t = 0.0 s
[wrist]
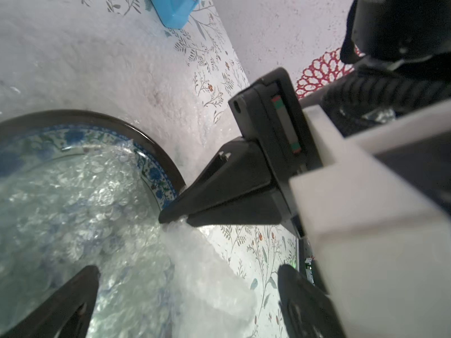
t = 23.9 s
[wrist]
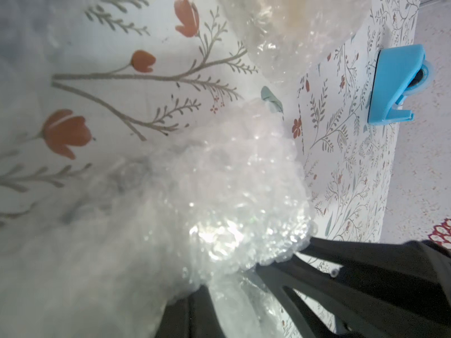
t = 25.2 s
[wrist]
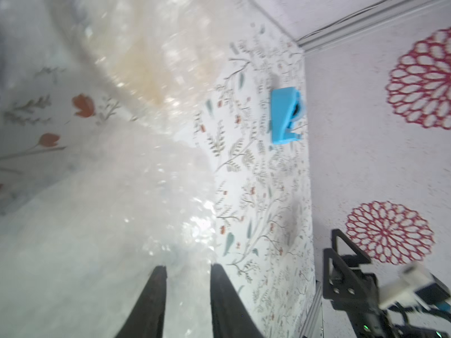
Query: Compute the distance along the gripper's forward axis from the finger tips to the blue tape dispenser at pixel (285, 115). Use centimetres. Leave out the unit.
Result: 27.9
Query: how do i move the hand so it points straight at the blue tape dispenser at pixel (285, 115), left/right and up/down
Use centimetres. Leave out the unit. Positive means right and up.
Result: [15.7, 1.3]
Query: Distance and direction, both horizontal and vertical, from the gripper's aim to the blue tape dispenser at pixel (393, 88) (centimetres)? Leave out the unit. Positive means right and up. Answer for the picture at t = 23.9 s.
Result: [29.9, 5.9]
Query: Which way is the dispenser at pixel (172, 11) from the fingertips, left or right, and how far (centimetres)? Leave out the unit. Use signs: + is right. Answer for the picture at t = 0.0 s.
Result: -3.3
